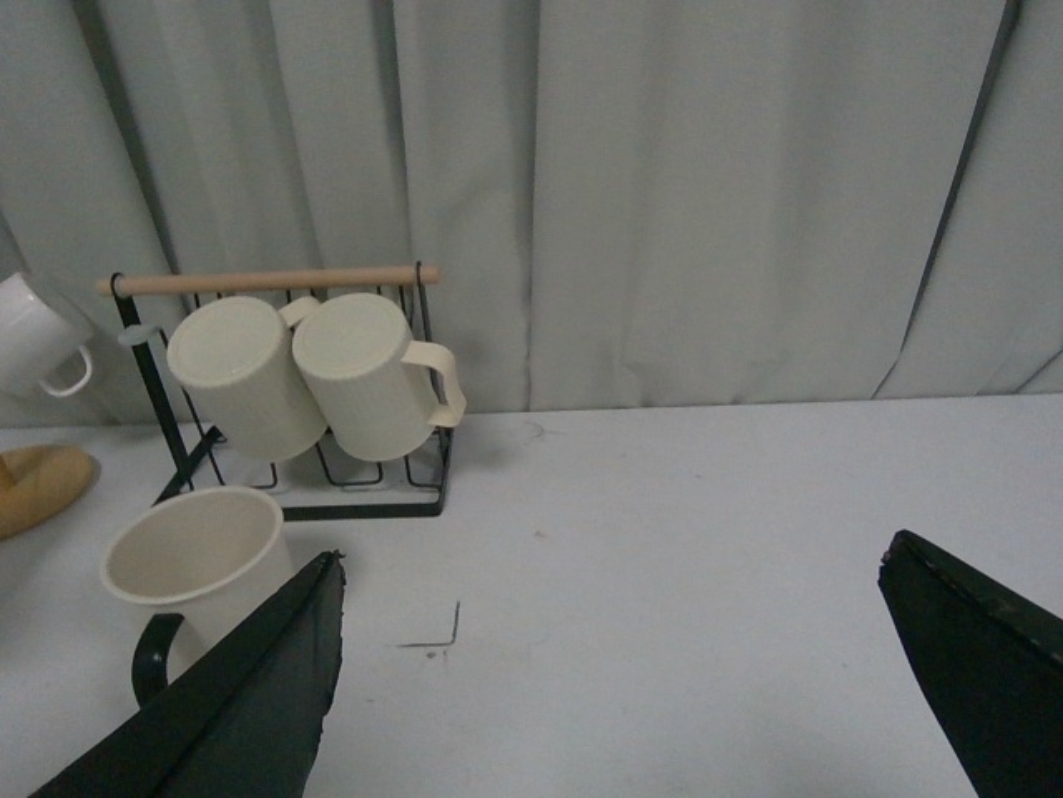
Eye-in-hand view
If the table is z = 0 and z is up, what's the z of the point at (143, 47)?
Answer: around 31.6 cm
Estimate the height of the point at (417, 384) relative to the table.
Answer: around 11.8 cm
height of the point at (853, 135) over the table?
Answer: around 24.9 cm
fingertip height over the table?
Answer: around 25.7 cm
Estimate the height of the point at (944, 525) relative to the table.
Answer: around 0.0 cm
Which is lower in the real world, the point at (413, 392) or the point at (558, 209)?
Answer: the point at (413, 392)
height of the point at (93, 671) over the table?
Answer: around 0.0 cm
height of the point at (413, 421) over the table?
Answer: around 8.7 cm
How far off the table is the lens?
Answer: around 32.8 cm
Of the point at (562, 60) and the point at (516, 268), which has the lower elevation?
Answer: the point at (516, 268)
